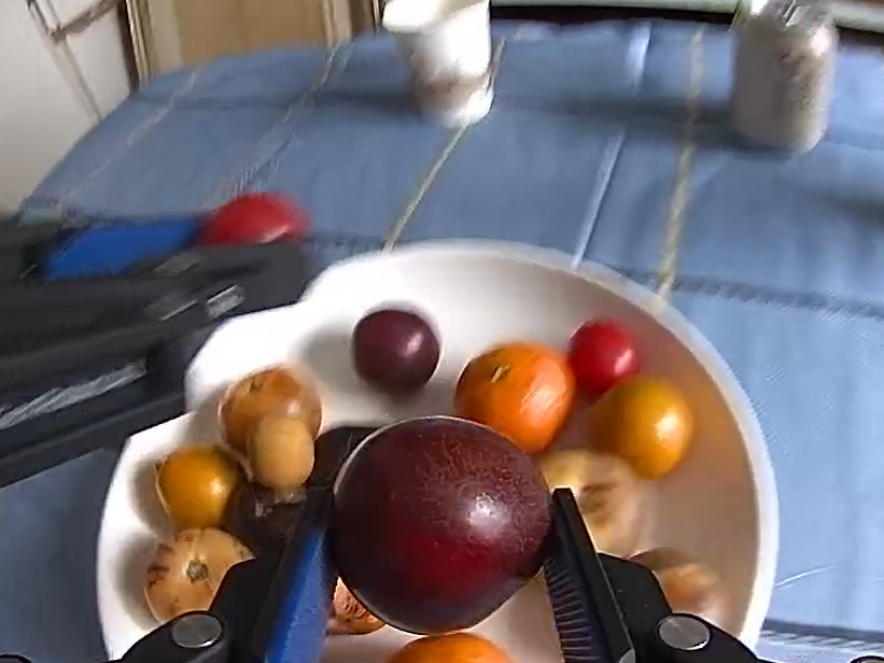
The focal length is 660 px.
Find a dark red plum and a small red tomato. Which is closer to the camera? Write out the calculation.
Dark red plum: pixel (440, 538), depth: about 10.1 cm
Small red tomato: pixel (604, 355), depth: about 25.3 cm
Depths: 10.1 < 25.3
Answer: dark red plum
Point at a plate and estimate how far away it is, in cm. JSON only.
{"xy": [753, 468], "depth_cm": 20.8}
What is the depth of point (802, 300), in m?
0.29
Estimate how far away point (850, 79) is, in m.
0.40
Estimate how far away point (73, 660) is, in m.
0.24
